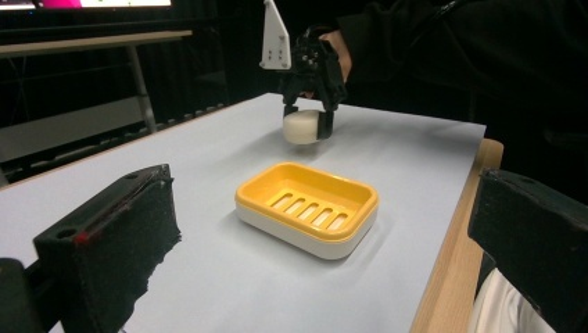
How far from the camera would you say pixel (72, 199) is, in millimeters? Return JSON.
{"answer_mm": 377}

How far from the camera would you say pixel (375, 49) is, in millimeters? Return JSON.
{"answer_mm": 427}

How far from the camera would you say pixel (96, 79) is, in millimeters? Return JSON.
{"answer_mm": 1957}

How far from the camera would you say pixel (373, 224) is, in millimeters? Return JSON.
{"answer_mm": 312}

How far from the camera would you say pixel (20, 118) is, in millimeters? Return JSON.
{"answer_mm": 1763}

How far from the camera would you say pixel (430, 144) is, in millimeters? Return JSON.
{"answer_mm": 480}

